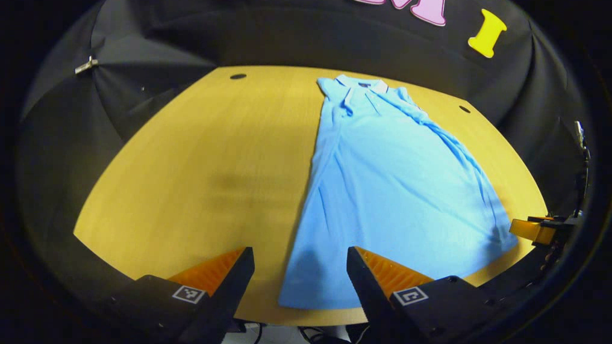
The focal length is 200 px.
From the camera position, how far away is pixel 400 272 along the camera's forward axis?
96mm

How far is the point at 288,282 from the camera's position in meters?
0.162

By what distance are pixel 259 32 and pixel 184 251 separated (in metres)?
0.661

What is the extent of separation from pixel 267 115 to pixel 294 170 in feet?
0.544

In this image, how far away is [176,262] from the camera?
15.6 centimetres

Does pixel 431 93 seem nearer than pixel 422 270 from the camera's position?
No

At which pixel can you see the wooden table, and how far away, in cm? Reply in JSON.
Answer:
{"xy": [207, 172], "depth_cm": 25.1}

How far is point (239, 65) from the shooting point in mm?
592

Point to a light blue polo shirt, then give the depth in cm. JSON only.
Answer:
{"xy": [393, 183], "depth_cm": 26.0}

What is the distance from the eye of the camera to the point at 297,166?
273mm

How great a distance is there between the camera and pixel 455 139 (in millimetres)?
321

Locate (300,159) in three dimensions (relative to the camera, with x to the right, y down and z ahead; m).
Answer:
(-0.008, -0.021, 0.284)

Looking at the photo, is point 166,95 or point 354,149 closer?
point 354,149

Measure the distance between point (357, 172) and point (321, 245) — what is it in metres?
0.129

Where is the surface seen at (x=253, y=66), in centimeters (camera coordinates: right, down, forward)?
(-19.4, -43.3, 59.4)

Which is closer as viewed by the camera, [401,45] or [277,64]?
[401,45]

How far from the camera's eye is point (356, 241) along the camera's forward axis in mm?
199

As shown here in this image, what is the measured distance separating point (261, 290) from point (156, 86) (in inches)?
29.67

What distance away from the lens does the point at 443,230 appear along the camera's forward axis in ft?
0.675
